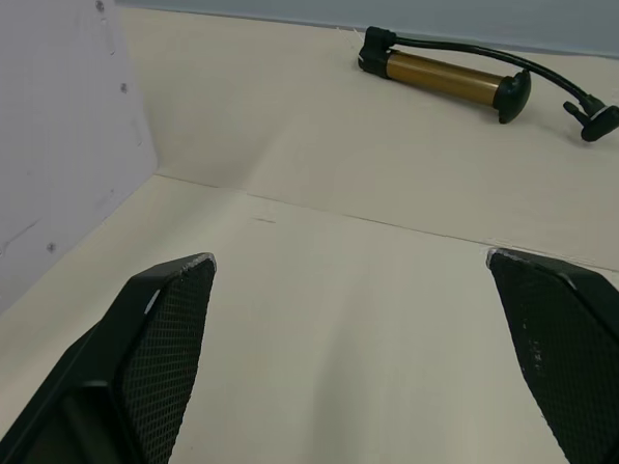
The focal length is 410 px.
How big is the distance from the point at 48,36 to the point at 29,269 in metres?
0.121

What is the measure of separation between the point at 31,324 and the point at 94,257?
5.0cm

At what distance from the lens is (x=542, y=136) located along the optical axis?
352mm

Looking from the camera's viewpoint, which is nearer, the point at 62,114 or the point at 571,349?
the point at 571,349

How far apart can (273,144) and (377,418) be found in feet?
0.764

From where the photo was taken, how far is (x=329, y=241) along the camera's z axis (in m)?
0.255

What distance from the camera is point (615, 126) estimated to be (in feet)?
1.051

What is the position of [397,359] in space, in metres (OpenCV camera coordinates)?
(0.042, 0.061, 0.194)

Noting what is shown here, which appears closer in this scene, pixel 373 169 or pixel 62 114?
pixel 62 114

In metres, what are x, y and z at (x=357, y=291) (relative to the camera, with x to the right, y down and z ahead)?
(0.026, 0.032, 0.225)

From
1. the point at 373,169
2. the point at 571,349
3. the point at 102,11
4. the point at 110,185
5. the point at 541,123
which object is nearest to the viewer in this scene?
the point at 571,349

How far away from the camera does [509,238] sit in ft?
0.842

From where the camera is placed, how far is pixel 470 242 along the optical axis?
25.4 cm

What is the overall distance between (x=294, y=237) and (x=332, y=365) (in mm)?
91

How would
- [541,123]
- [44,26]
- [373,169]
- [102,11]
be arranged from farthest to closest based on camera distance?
[541,123] > [373,169] > [102,11] > [44,26]

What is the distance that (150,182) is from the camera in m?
0.302

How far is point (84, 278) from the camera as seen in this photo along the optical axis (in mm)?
230

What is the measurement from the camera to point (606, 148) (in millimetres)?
337

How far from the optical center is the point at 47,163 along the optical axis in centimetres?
21.7

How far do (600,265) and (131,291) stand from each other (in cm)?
26.6

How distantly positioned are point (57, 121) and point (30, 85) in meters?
0.023

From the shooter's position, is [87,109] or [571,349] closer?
[571,349]

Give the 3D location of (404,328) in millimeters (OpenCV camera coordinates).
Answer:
(49, 49, 207)
